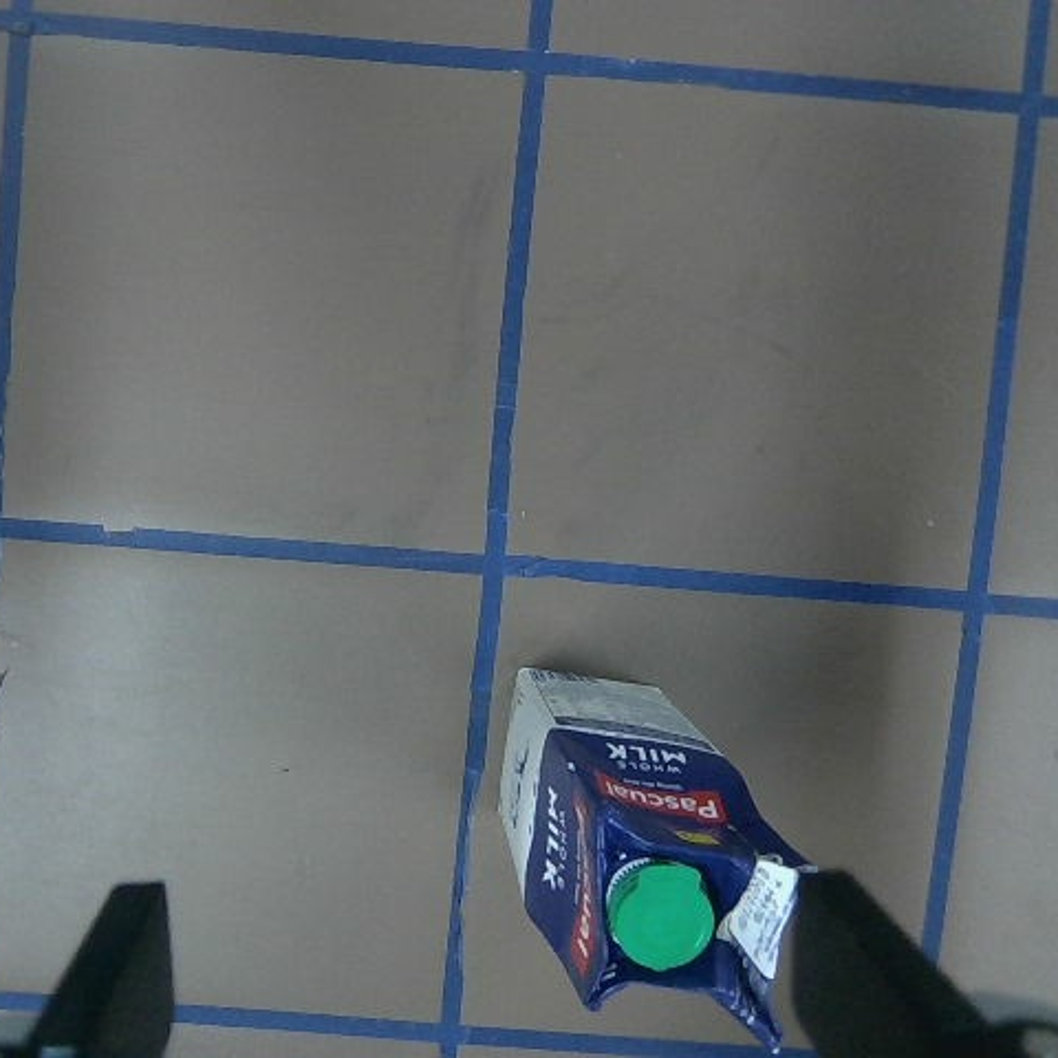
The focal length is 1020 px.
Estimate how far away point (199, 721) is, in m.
0.504
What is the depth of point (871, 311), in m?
0.492
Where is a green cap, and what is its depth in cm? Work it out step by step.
Pixel: (662, 913)
Endpoints: (643, 868), (677, 965)
Apparent span = √((677 − 643)² + (965 − 868)²) = 103 px
Real span ≈ 3.4 cm
Distance = focal length × real span / apparent span = 1020 × 3.4 / 103 = 33.7 cm
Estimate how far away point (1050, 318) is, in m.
0.493
